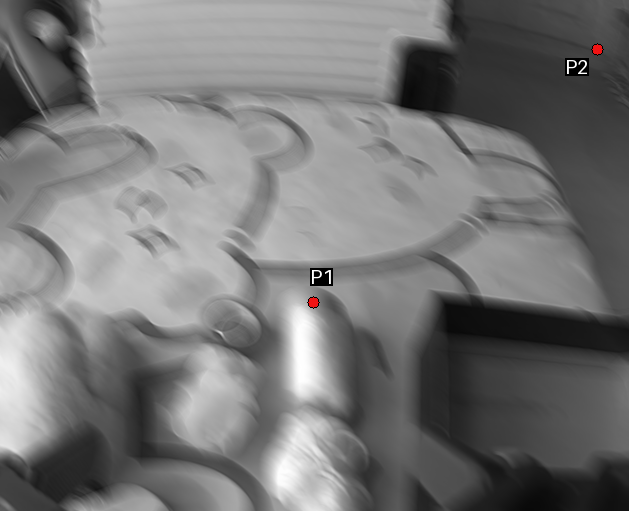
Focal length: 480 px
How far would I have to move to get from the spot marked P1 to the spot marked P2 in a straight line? 57.8 inches.
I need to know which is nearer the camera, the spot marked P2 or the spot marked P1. The spot marked P1.
